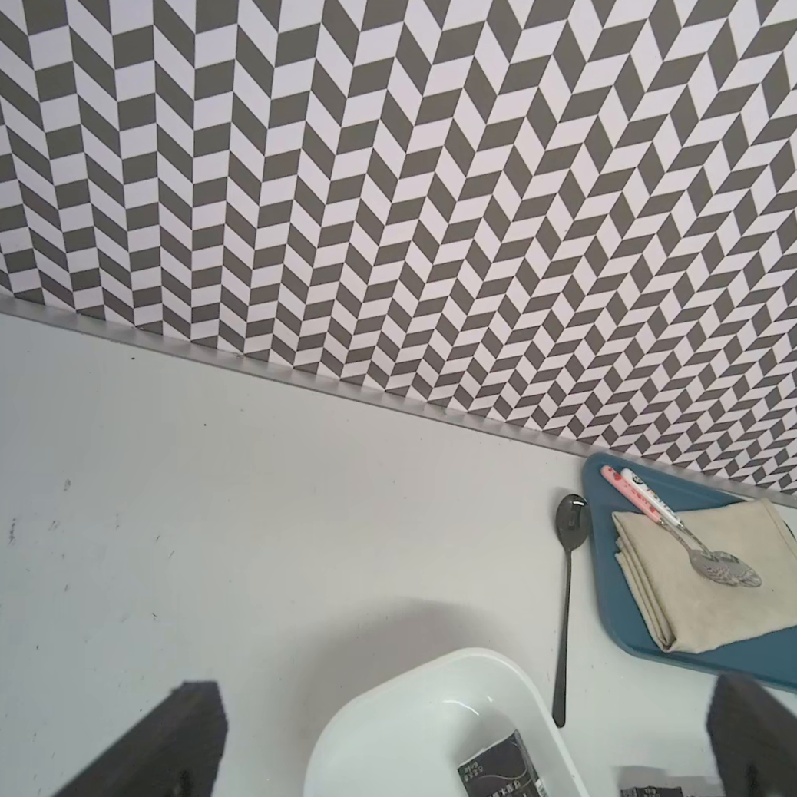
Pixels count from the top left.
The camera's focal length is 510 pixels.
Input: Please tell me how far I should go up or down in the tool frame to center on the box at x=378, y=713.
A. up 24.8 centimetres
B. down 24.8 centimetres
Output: B
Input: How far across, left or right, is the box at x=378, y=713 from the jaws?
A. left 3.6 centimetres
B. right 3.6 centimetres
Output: A
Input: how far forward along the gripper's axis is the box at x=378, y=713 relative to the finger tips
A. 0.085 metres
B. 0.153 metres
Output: B
